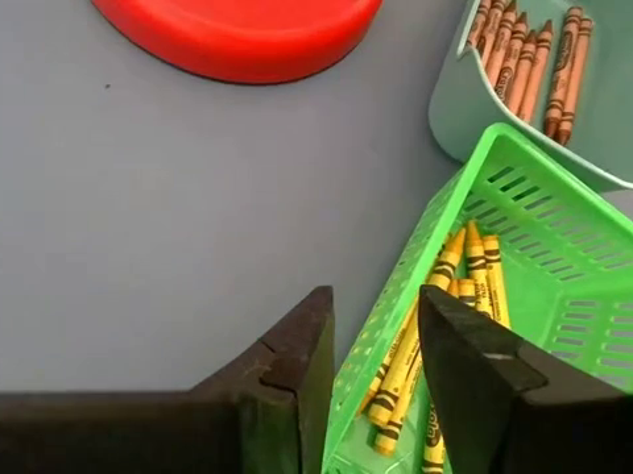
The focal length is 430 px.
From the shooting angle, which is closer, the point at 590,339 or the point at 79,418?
the point at 79,418

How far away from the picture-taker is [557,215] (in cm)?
17.7

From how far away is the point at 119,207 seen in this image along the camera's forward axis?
17.3 centimetres

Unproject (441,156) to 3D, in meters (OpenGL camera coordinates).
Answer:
(0.063, 0.041, -0.213)

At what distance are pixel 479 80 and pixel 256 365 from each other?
138 millimetres

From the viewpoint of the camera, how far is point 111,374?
0.162 m

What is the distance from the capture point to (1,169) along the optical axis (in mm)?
166

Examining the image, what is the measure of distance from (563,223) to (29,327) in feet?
0.699

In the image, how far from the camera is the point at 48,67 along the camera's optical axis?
177 millimetres

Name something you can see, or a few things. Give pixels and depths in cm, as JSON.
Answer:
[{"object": "green basket", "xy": [604, 285], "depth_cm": 19.4}]

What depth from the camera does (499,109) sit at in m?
0.156

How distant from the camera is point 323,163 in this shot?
19.7 centimetres

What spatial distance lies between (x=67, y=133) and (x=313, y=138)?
9.9 cm

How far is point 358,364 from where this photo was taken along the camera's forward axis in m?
0.149

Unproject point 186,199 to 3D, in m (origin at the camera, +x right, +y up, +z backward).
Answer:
(-0.053, 0.015, -0.180)

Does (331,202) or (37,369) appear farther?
(331,202)

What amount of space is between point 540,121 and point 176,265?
20.3 cm

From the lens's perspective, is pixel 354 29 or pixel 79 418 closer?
pixel 79 418
